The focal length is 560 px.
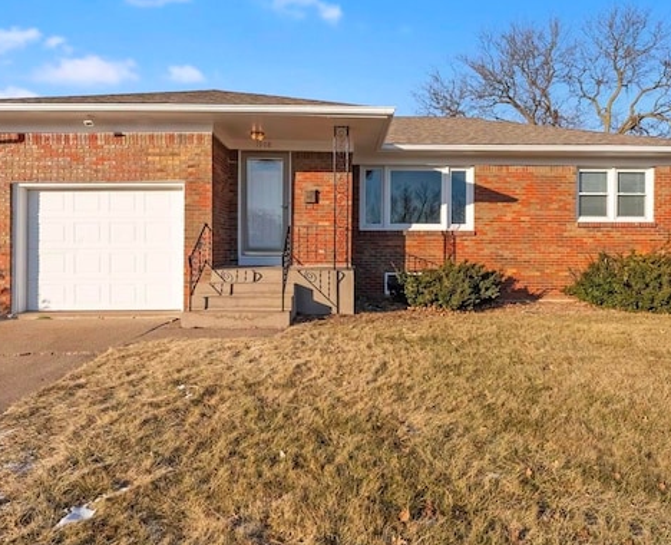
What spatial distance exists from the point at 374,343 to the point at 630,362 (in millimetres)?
2789

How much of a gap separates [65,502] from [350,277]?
666 centimetres

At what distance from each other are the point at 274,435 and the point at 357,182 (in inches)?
322

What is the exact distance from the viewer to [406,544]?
2.62 m

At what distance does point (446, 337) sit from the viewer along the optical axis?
7217mm

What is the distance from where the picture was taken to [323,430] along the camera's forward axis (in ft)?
13.0

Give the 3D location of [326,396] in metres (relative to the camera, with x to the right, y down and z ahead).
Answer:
(-0.08, 1.04, 4.71)

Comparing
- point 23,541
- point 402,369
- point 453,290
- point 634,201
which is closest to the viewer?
point 23,541

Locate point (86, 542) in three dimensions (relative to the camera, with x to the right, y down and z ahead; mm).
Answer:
(-1120, 1213, 2525)

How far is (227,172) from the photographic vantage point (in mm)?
10395

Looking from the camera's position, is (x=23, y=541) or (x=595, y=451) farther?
(x=595, y=451)

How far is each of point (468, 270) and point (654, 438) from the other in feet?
20.2

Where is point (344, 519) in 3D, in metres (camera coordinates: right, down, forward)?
(0.04, 1.22, 2.80)

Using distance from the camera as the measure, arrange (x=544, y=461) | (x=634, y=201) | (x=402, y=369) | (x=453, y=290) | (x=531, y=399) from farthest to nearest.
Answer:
(x=634, y=201) → (x=453, y=290) → (x=402, y=369) → (x=531, y=399) → (x=544, y=461)

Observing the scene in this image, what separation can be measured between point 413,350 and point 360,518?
3701 millimetres

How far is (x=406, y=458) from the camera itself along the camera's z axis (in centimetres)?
356

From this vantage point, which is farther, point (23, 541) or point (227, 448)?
point (227, 448)

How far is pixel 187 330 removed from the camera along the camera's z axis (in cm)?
766

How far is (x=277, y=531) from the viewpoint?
268 cm

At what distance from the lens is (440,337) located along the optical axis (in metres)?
7.22

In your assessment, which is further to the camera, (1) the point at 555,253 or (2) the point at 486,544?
(1) the point at 555,253

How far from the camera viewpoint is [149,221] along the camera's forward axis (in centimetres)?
916

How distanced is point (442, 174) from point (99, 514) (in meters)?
9.87
